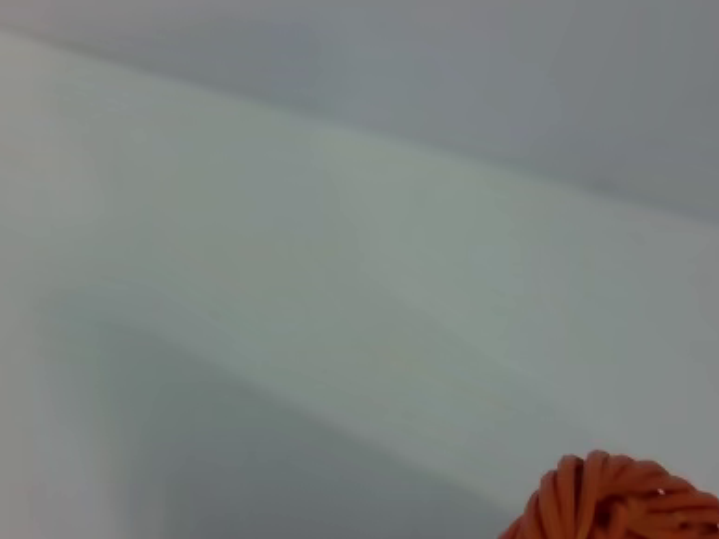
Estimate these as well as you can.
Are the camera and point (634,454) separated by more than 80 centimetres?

No

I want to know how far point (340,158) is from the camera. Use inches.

18.5 inches

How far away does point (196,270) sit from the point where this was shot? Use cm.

38.1 centimetres

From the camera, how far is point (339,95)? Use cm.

46.3 centimetres

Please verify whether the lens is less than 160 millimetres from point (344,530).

No

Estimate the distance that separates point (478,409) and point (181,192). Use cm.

14.2 centimetres

